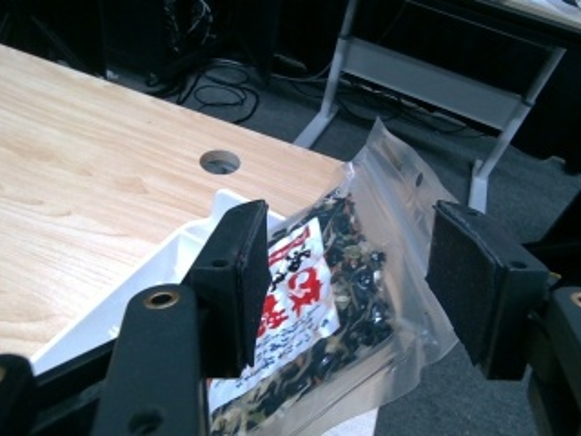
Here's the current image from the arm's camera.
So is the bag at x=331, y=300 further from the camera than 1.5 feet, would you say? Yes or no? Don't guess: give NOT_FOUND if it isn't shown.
No.

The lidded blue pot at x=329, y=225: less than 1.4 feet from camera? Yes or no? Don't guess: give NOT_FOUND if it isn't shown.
NOT_FOUND

